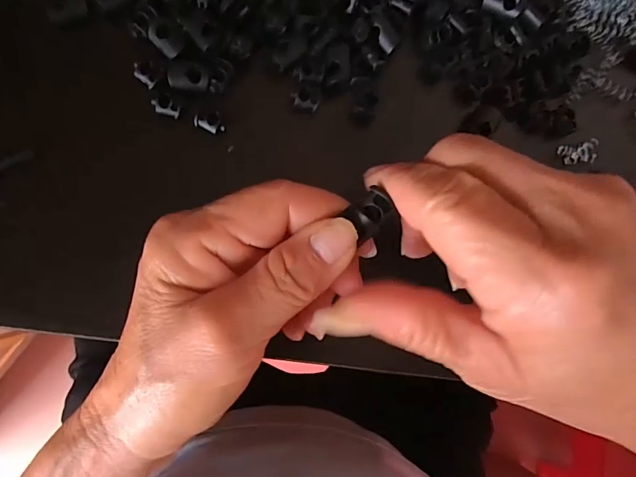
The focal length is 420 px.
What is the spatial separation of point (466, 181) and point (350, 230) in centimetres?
4.0

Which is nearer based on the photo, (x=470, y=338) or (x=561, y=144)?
(x=470, y=338)

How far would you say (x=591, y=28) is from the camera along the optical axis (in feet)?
0.803

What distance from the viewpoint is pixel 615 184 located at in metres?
0.133

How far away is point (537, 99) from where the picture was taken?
0.231 meters

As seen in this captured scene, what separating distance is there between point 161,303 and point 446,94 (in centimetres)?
18.3

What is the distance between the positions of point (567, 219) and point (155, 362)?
0.425ft

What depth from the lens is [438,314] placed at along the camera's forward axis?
0.138 m

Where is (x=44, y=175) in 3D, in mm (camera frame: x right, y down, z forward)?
(-162, -37, 240)

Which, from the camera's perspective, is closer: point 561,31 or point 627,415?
point 627,415

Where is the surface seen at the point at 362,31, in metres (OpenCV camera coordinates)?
(0.021, -0.102, 0.218)

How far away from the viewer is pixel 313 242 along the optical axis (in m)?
0.147

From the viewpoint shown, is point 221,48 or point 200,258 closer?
point 200,258

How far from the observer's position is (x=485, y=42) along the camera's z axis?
0.232m

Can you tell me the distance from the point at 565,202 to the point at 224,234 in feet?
0.338

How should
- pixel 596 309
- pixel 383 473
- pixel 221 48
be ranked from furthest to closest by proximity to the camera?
pixel 383 473 > pixel 221 48 > pixel 596 309

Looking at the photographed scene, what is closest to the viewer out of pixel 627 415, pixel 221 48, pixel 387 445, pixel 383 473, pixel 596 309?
pixel 596 309

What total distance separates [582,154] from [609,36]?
67 millimetres

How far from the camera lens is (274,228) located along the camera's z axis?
0.148 m

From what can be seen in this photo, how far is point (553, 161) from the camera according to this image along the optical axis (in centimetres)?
24.2

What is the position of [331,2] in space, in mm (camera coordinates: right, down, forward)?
(6, -117, 219)

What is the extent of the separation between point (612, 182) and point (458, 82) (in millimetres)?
118

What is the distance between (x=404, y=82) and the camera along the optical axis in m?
0.236
